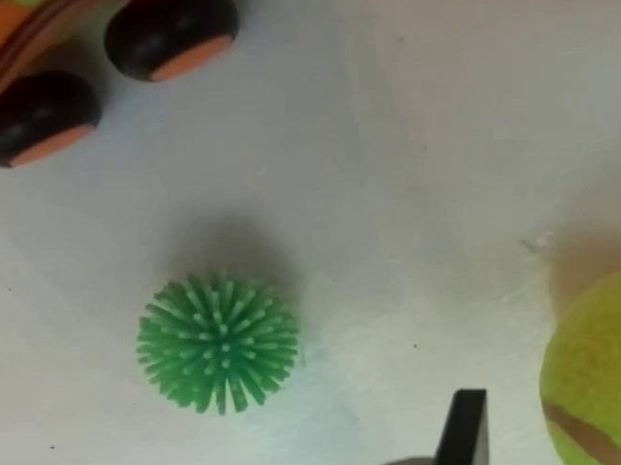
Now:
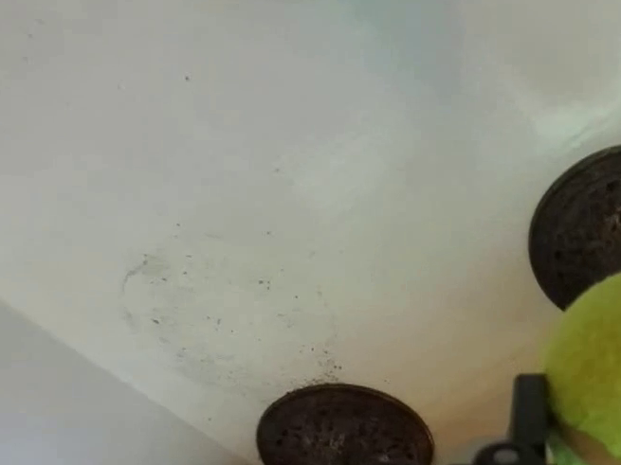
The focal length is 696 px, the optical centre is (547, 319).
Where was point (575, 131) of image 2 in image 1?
out of view
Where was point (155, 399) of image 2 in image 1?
out of view
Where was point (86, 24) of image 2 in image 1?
out of view
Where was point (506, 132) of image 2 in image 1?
out of view
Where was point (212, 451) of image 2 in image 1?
out of view
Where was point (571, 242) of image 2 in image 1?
out of view
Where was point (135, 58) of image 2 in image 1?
out of view
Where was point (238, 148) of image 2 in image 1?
out of view
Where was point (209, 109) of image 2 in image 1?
out of view
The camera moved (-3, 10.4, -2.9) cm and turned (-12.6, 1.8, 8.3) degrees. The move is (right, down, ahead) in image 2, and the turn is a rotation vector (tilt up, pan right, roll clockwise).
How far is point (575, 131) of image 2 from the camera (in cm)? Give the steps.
Same point in image 1: out of view, so can't triangulate
Depth ≈ 27.5 cm
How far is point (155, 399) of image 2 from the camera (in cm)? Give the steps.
Same point in image 1: out of view, so can't triangulate
Depth ≈ 35.2 cm
